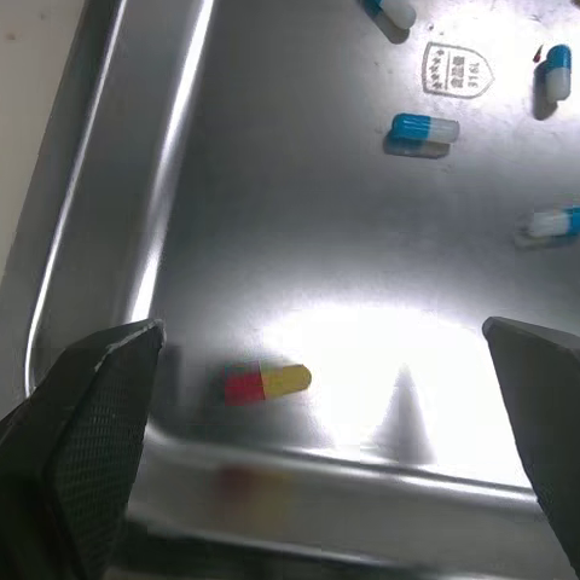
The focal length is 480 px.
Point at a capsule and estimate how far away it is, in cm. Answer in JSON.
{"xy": [410, 127], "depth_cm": 13.8}
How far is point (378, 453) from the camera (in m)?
0.121
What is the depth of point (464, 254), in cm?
13.4
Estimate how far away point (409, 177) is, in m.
0.140
